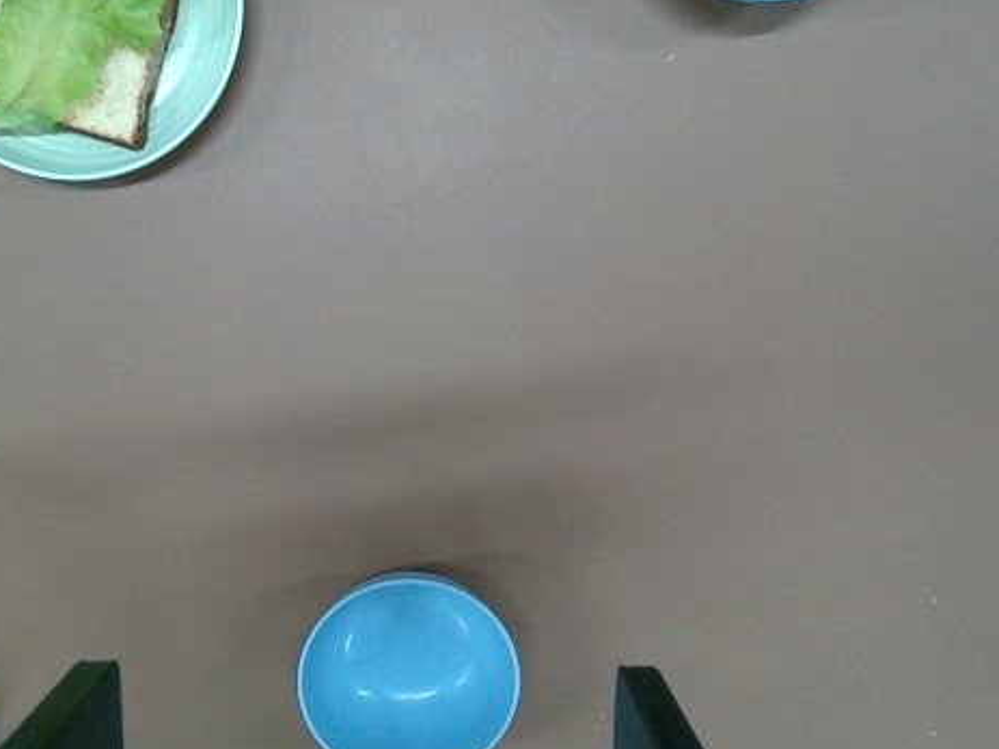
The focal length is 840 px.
What's the approach distance from the fingertips to the blue bowl located at (x=411, y=665)? Measure in meters.
0.366 m from the fingertips.
